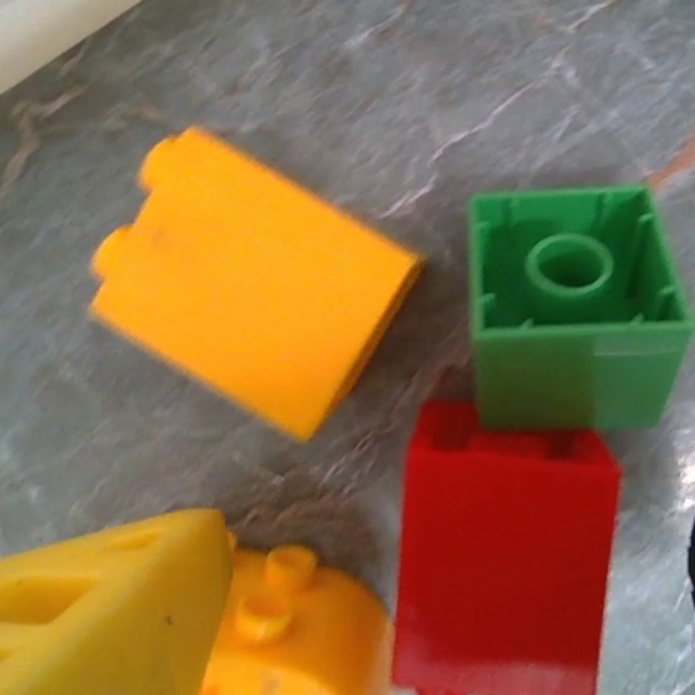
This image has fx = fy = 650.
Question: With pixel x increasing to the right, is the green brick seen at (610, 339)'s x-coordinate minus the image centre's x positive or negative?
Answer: positive

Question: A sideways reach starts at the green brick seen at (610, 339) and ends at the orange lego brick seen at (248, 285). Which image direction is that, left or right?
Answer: left

